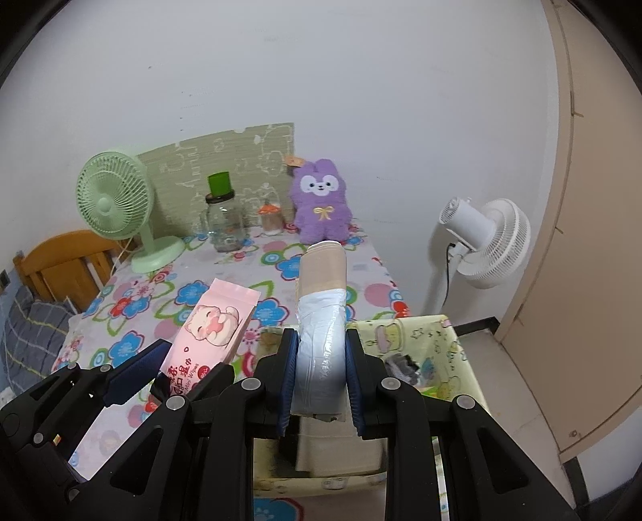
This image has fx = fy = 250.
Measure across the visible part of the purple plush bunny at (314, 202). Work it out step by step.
Physical size: about 12.2 cm
Endpoints: (295, 205), (345, 198)
Apparent size = sqrt((345 - 295)^2 + (205 - 198)^2) = 50 px
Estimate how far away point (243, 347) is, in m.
0.337
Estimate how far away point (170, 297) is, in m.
0.433
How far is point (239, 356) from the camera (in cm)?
32.4
